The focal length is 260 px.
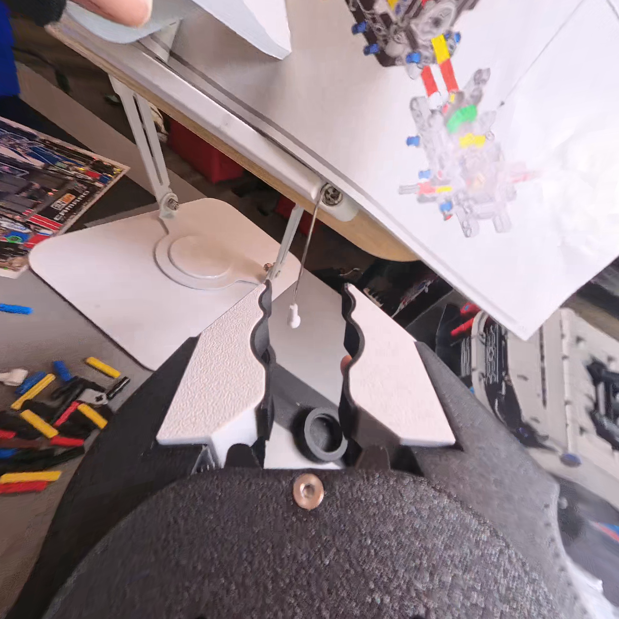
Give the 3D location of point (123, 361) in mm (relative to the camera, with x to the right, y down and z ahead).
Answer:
(-139, 39, 194)

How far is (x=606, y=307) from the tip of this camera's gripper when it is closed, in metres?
0.195

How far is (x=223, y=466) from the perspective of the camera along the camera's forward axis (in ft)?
0.219

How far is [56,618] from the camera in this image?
0.037 meters

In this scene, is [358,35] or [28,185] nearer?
[358,35]

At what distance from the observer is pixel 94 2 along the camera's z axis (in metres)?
0.072

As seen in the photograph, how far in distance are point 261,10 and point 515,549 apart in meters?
0.159

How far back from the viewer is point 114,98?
5.638 ft

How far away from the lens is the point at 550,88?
11.6 cm

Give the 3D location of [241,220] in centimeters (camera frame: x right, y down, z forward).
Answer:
(-9.3, -12.1, 35.4)

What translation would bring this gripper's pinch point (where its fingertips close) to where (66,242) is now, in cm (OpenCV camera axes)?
(-21.2, -4.4, 7.4)

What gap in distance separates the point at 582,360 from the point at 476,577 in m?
0.222

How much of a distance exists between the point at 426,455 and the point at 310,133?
12.8cm

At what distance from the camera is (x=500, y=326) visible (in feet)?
0.699

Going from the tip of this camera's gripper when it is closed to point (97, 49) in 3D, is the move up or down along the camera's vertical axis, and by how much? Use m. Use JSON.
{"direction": "up", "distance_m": 0.110}

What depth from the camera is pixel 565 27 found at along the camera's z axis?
0.353 ft

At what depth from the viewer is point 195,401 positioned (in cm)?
7.1

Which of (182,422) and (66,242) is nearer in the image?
(182,422)

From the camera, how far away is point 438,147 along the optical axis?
4.81 inches

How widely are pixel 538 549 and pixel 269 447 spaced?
18.5 centimetres

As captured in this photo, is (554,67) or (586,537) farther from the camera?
(586,537)

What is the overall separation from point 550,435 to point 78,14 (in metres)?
0.357

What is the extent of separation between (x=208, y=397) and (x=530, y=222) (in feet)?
0.585

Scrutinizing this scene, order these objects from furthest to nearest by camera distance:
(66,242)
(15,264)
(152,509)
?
(66,242), (15,264), (152,509)

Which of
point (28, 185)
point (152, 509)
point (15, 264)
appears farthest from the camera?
point (28, 185)

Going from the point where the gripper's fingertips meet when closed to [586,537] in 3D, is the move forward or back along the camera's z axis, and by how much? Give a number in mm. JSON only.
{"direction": "forward", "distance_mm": 63}

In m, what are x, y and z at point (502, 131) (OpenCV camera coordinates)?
(0.091, -0.084, 0.122)
